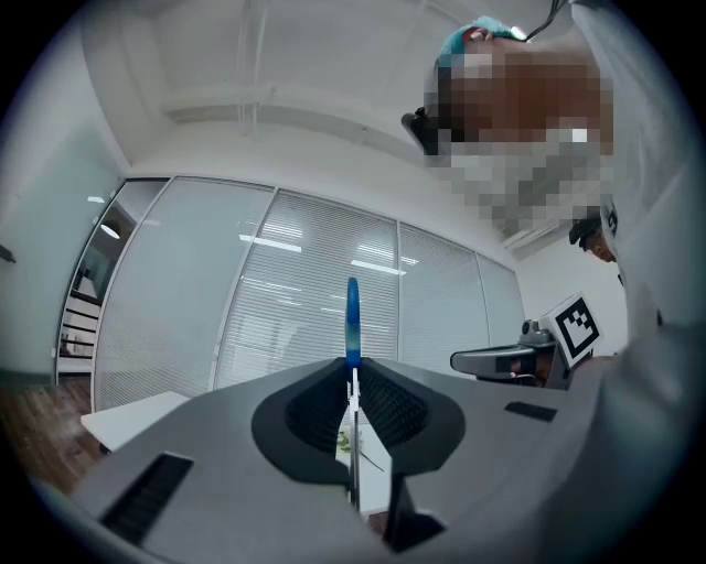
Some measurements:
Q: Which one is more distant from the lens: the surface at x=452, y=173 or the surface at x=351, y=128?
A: the surface at x=452, y=173
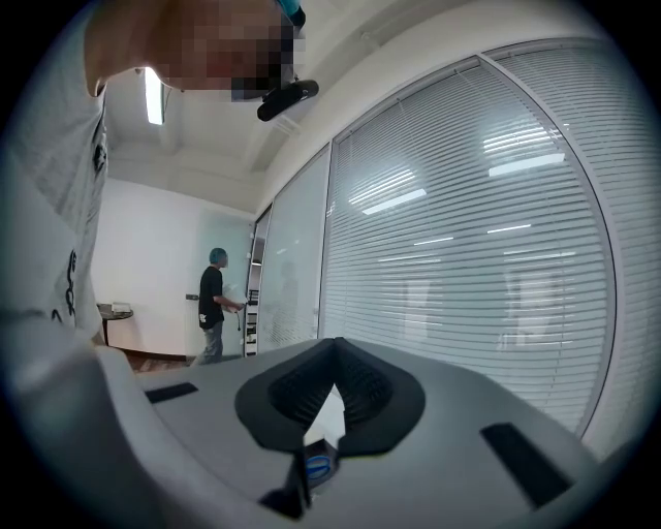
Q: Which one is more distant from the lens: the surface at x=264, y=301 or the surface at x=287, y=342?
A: the surface at x=264, y=301
